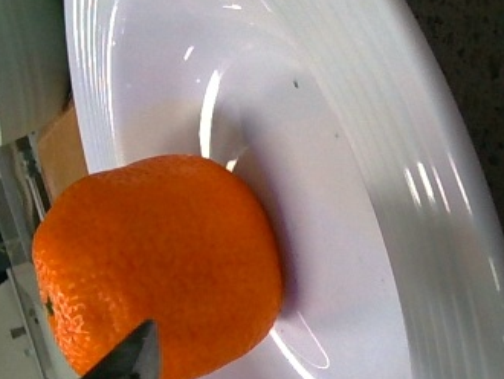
(1) In order to align with the plate located at (243,34), should the arm translate left or right? Tell me briefly.
Solution: Pretty sure it's left.
(2) how about the plate located at (243,34), up or down from the tool axis in the gripper cam? Tell me briefly.
Solution: Up from the camera's view.
(3) How far does the arm still need to advance before the fingertips are even with the plate located at (243,34)? Tell me briefly.
Solution: 3.2 in from the fingertips.
